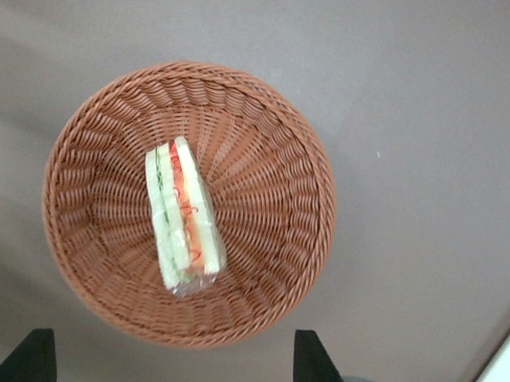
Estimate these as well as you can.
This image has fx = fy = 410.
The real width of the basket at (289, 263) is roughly 29 centimetres.
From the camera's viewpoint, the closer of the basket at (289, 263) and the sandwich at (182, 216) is the sandwich.
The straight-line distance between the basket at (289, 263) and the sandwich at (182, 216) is 14 centimetres.
